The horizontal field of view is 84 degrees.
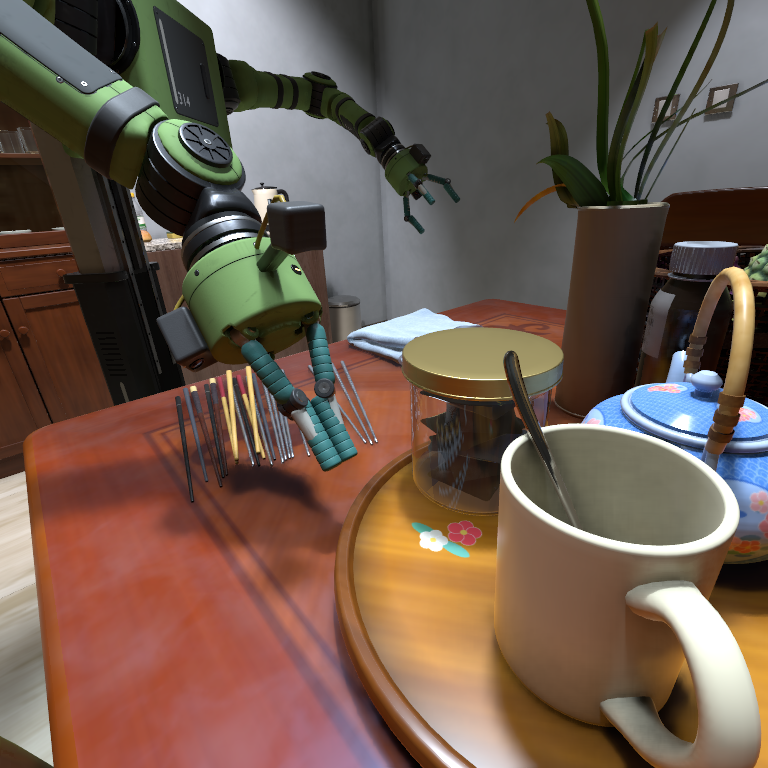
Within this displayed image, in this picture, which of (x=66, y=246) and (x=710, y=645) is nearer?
(x=710, y=645)

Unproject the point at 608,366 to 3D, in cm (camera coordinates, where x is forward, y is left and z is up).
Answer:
(40.0, -21.2, 1.7)

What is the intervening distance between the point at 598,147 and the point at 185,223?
1.142ft

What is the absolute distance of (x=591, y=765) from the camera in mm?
157

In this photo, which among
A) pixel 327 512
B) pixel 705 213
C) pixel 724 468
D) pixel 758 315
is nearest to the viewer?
pixel 724 468

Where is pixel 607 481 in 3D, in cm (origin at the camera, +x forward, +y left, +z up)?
(20.1, -10.6, -4.6)

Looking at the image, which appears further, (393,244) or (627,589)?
(393,244)

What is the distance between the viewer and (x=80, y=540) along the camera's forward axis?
0.31m

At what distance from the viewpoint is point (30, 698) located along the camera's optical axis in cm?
94.1

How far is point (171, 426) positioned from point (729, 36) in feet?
7.08

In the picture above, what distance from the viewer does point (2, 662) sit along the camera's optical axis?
1.02 m

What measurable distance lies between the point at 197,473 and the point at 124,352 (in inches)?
23.24

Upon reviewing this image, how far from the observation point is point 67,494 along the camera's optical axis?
361mm

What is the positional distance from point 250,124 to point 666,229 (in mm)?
2317

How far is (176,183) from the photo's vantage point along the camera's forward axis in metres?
0.29

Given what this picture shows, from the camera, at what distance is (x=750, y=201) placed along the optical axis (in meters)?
0.68

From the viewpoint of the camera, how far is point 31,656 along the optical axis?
3.381 feet

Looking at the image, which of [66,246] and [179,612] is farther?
[66,246]

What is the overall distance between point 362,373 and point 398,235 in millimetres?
2647

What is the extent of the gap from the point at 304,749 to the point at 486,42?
2.75 metres

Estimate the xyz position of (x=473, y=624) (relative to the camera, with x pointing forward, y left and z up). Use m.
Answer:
(0.211, -0.045, -0.120)

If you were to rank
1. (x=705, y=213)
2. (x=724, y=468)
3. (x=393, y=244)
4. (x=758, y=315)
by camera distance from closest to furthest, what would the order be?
(x=724, y=468) < (x=758, y=315) < (x=705, y=213) < (x=393, y=244)

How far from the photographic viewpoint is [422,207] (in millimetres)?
2763
